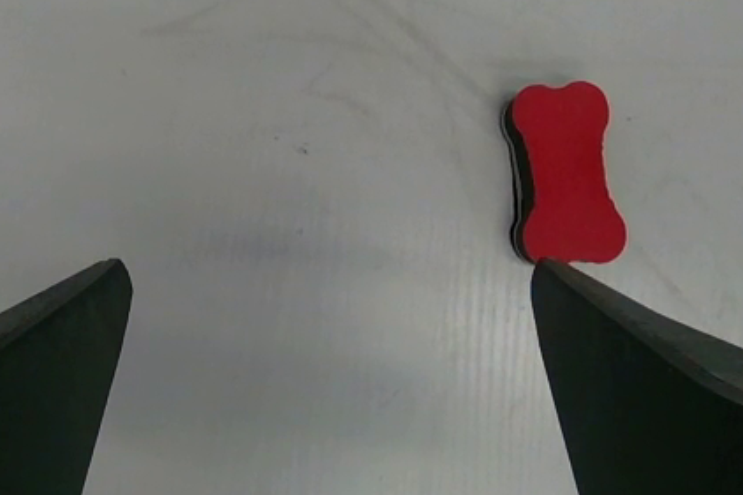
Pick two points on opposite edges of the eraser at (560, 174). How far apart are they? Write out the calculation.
Physical size ~ 3.4 cm
Edges: (512, 179), (603, 171)
Size in the image = sqrt((603 - 512)**2 + (179 - 171)**2) = 91 px
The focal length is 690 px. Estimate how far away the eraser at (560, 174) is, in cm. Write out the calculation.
Distance = focal length * physical size / size in the image = 690 * 3.4 / 91 = 25.8 cm
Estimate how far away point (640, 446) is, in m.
0.098
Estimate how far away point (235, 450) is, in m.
0.270
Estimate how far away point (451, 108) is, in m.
0.286
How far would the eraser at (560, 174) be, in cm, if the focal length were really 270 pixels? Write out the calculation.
Distance = focal length * physical size / size in the image = 270 * 3.4 / 91 = 10.1 cm
